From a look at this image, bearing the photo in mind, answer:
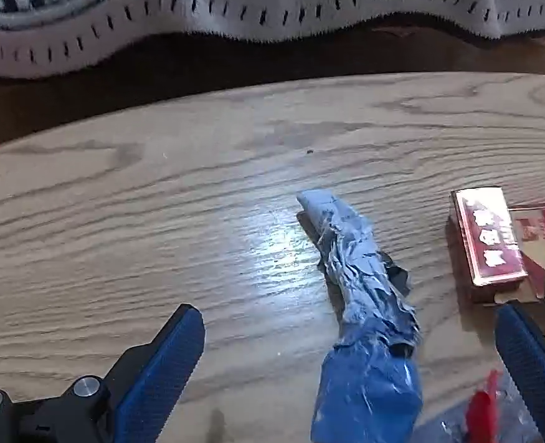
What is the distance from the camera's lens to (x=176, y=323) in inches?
4.18

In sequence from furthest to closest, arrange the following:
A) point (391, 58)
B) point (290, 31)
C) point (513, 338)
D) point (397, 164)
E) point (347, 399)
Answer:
point (391, 58)
point (290, 31)
point (397, 164)
point (347, 399)
point (513, 338)

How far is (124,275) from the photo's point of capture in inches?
7.20

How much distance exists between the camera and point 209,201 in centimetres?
20.7

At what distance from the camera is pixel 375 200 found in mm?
205

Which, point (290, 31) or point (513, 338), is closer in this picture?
point (513, 338)

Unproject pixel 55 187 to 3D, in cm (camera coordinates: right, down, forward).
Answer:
(-14.0, -1.9, 21.6)

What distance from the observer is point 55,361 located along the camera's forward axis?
0.514 feet

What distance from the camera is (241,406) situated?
147mm

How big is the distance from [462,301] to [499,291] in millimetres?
23

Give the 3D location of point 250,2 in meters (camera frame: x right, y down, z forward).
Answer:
(-0.049, -0.346, 0.540)

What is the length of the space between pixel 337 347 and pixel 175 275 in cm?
8.9

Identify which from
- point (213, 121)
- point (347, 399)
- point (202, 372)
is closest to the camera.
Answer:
point (347, 399)

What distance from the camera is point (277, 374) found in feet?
0.51

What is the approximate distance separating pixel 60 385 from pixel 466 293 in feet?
0.67

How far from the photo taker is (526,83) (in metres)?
0.28

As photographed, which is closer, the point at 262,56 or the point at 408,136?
the point at 408,136

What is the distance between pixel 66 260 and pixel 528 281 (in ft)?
0.77

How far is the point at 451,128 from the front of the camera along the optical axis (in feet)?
0.78

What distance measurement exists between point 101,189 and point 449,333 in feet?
0.67

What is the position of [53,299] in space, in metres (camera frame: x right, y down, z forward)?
(-0.117, 0.041, 0.175)

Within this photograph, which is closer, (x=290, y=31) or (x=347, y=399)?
(x=347, y=399)

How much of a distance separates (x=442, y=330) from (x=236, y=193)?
12.8 centimetres
